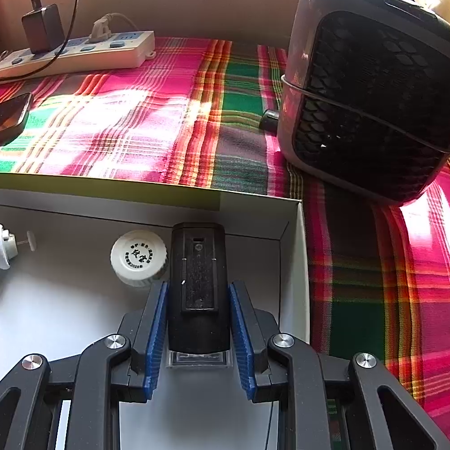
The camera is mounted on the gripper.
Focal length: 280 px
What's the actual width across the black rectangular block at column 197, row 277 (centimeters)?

Approx. 2.4 centimeters.

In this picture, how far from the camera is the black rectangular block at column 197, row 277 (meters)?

Approx. 0.110 meters.

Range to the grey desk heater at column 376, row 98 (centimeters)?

Approx. 11.0 centimeters.

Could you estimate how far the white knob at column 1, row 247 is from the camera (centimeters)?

Approx. 12.2 centimeters.

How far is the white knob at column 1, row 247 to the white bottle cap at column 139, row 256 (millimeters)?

Approx. 79 millimeters.

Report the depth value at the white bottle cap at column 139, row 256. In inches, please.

Approx. 4.8 inches.

